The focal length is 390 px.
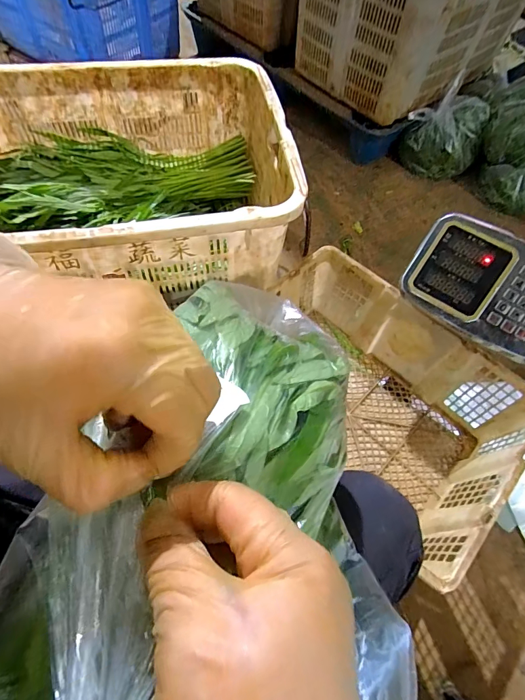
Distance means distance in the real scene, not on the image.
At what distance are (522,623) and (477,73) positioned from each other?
5.290 ft

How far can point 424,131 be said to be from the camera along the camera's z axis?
1.211 meters

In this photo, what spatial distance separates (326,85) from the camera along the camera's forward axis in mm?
1172

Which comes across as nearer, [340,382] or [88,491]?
[88,491]

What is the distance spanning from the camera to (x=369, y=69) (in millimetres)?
1066

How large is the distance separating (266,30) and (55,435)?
1601mm

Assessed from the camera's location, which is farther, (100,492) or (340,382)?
(340,382)

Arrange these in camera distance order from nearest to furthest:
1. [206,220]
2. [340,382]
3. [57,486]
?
[57,486], [340,382], [206,220]

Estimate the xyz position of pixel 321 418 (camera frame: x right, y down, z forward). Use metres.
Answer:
(0.035, 0.041, 0.230)

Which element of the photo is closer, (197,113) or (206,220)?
(206,220)

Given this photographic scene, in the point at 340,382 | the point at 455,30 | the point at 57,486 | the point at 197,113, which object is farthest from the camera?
the point at 455,30

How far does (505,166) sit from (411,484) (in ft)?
3.461

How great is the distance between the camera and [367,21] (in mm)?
1002

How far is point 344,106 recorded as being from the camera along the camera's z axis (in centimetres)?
117.2

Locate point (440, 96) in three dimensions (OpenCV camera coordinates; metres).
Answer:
(0.556, -0.790, 1.204)

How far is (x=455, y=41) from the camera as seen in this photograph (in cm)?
107.5

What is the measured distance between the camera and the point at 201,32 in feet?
4.674

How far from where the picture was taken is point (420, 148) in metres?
1.223

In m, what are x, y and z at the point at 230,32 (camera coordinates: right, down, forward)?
(-0.110, -1.106, 1.343)

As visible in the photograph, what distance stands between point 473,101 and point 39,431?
1525mm

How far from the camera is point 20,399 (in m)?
0.119

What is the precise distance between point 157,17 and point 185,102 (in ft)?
2.499

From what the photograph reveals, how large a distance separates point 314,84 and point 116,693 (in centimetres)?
146.2
